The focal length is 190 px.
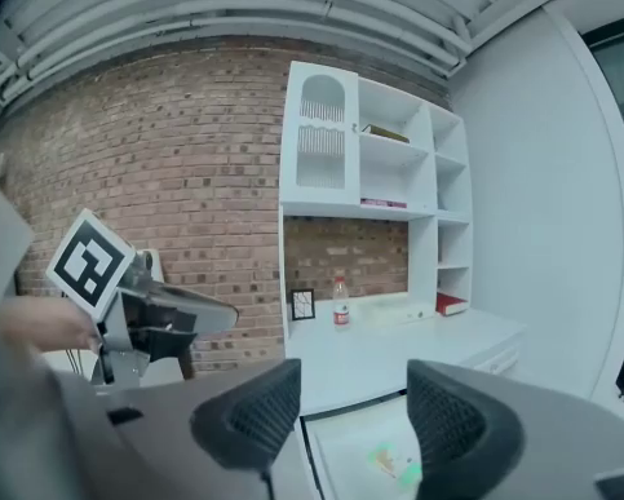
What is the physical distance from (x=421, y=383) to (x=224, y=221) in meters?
1.04

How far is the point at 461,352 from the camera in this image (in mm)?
465

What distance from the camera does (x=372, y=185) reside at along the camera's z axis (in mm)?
1020

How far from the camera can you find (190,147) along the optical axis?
941 mm

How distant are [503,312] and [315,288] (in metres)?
1.14

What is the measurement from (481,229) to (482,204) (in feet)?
0.54

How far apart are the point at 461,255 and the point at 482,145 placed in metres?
0.81

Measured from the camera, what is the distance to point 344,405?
1.170 feet

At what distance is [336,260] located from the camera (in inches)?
41.61

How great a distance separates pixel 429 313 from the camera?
0.79 meters

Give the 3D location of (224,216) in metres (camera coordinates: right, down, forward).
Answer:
(-0.442, -0.170, 0.971)

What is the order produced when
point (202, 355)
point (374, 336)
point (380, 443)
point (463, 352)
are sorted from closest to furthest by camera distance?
1. point (380, 443)
2. point (463, 352)
3. point (374, 336)
4. point (202, 355)

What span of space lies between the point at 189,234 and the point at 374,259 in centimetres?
99.8

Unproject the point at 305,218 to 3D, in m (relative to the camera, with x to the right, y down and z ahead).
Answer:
(-0.036, -0.162, 1.031)

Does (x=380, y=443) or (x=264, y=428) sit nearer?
(x=264, y=428)

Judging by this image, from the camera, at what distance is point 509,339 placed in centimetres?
47.1

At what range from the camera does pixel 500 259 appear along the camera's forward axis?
0.83 meters

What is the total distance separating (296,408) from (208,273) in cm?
100.2

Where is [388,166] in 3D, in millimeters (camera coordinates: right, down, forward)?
(418, -490, 1021)

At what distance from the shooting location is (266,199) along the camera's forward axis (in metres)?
1.00

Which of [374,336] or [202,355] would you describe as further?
[202,355]

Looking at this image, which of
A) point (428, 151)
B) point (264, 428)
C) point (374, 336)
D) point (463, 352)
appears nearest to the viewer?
point (264, 428)

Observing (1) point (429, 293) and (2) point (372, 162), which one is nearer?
(1) point (429, 293)
